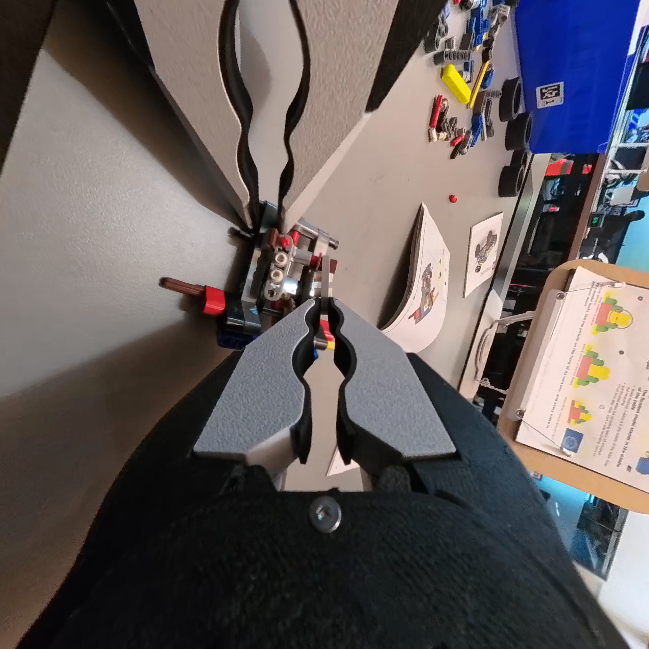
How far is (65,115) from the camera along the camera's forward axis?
8.4 centimetres

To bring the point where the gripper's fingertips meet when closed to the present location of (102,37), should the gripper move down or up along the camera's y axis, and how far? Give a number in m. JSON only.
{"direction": "up", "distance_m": 0.076}

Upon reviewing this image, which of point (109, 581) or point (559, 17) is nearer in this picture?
point (109, 581)

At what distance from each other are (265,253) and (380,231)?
0.119 m

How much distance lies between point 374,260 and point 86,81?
7.13 inches

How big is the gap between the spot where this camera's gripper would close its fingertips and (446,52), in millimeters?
228

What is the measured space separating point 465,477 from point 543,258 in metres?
2.108

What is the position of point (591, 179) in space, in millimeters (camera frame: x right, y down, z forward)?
(1486, -810, 1518)

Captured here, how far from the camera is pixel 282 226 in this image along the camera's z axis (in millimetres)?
127

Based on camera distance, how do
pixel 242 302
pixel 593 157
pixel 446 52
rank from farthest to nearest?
pixel 593 157 → pixel 446 52 → pixel 242 302

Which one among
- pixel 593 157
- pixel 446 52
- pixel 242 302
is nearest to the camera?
pixel 242 302

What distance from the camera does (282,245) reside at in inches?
5.08

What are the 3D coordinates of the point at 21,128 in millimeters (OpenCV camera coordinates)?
(-87, -56, 78)

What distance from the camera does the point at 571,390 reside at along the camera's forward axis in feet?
1.356

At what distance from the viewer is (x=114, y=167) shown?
0.095m

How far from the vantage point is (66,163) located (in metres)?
0.086

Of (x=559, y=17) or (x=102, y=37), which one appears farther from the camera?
(x=559, y=17)

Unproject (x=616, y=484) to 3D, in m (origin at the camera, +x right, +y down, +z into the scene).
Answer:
(0.422, 0.231, 0.394)

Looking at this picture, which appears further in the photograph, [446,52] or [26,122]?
[446,52]

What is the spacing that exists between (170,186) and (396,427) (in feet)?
0.393

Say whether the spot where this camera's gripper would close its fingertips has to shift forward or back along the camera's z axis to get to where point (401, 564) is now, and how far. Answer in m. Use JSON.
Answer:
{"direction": "back", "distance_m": 0.109}

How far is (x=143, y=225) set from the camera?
104 millimetres

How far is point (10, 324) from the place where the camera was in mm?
85

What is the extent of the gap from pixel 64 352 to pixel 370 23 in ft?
0.448

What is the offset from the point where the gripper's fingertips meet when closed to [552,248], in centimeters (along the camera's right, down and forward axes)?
(129.7, -41.7, 139.6)

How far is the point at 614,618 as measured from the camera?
14.200ft

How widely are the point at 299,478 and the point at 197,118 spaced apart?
22.8 cm
